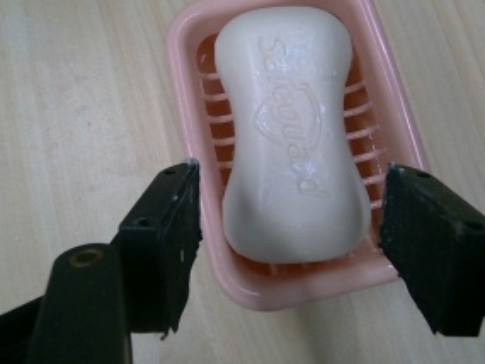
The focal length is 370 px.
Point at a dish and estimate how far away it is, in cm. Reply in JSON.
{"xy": [395, 101], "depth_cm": 14.0}
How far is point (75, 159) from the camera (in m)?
0.170
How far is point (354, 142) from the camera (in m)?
0.153
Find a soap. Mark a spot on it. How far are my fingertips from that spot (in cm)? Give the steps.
Where the fingertips would meet: at (283, 182), depth ≈ 11.2 cm
Soap: at (290, 126), depth ≈ 11.9 cm
Ahead = object depth - fingertip depth = 11.9 - 11.2 = 0.7 cm
Right of the fingertips ≈ 0.3 cm
Down from the fingertips ≈ -1.8 cm
Distance = sqrt(ahead^2 + right^2 + down^2) = sqrt(0.7^2 + 0.3^2 + (-1.8)^2) = 2.0 cm
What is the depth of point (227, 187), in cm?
13.1
